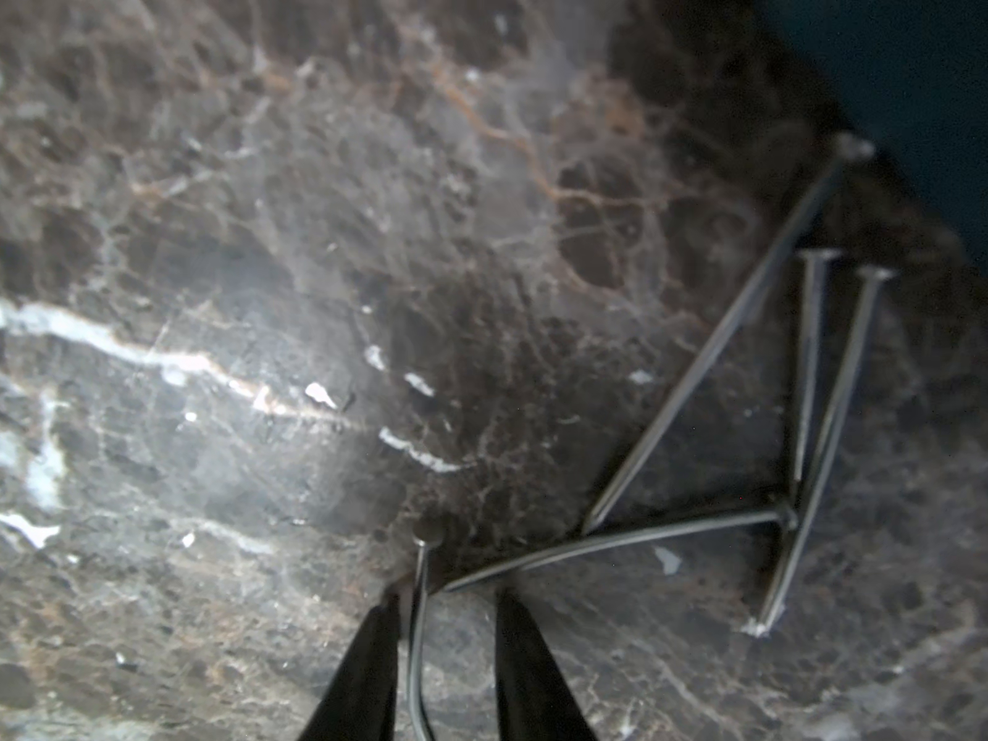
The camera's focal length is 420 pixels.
Am I to the right of the nail near <873, 273>, meaning I should slide left?
No

Is the nail near <873, 273> higher or lower than the gripper's aim point in the wrist camera, and by what distance (millimeters)? Digits only. Positive means up.
+72

How much does the wrist need to advance for the fingertips to be even with the nail near <873, 273> (millimeters)? Digits only.
8

